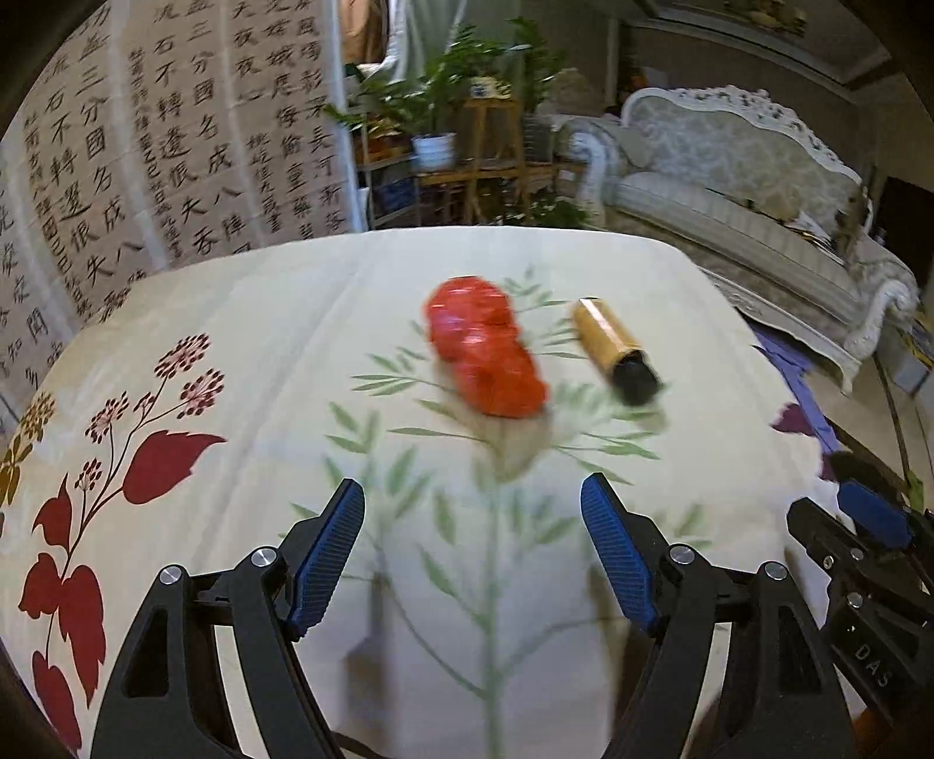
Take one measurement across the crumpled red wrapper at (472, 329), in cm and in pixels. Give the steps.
Physical size: about 7.5 cm
Endpoints: (450, 279), (513, 419)
Size in pixels = sqrt((513 - 450)^2 + (419 - 279)^2) = 154 px
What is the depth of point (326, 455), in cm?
15.6
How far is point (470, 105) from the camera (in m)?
0.928
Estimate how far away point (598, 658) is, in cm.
9.4
